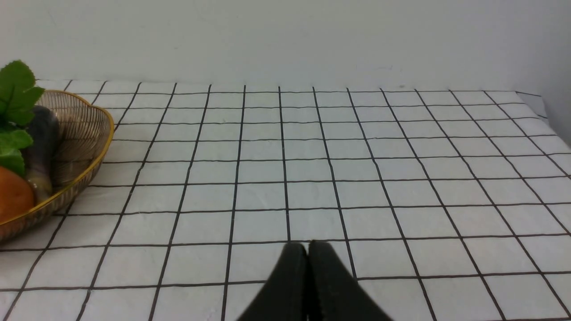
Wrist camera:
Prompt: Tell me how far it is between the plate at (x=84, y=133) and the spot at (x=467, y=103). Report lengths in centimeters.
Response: 44

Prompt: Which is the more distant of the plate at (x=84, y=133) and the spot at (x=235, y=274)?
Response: plate at (x=84, y=133)

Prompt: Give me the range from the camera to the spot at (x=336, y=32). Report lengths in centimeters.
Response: 50

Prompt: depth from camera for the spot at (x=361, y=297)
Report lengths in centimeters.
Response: 8

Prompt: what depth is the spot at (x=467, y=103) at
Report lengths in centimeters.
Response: 52

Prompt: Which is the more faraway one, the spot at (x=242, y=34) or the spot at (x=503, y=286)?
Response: spot at (x=242, y=34)

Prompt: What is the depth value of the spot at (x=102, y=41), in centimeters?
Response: 51

